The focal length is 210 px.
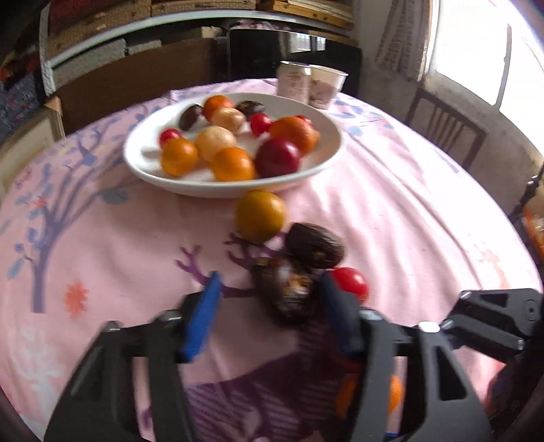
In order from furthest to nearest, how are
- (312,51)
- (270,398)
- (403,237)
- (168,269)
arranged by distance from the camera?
1. (312,51)
2. (403,237)
3. (168,269)
4. (270,398)

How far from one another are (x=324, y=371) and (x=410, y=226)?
0.161 metres

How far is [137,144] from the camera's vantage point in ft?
0.639

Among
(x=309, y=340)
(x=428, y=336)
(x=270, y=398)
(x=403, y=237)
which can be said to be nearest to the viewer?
(x=428, y=336)

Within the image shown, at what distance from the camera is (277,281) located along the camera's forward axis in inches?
4.41

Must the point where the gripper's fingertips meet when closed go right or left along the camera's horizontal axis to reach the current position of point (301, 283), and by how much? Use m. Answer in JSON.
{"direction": "right", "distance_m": 0.018}

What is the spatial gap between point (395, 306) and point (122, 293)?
0.657 feet

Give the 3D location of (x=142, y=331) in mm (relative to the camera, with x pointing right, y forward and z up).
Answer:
(-52, 66, -44)

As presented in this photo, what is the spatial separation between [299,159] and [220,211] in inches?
3.14

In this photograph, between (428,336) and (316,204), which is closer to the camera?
(428,336)

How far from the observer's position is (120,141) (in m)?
0.257

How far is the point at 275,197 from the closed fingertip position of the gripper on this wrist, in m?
0.055

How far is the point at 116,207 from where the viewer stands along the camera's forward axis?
6.46 inches

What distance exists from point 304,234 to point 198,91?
0.455 m

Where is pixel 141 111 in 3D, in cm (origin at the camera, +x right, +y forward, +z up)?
(-25.3, 31.4, 22.5)

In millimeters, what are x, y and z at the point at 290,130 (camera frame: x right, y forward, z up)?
(21, 184, 89)

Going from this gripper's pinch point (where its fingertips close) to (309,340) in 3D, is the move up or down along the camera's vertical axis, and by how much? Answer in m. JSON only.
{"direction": "down", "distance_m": 0.036}

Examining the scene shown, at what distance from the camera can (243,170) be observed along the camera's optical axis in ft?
0.519

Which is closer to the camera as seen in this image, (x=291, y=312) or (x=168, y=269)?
(x=291, y=312)

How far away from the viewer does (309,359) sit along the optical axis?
0.343 feet

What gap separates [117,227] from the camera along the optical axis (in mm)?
150

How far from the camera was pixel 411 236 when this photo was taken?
0.171 meters

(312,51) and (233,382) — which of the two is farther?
(312,51)

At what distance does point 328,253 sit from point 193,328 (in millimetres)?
86

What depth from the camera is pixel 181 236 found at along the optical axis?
15.3 cm

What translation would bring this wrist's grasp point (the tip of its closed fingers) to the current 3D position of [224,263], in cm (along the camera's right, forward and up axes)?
(-3.1, 1.2, 0.7)
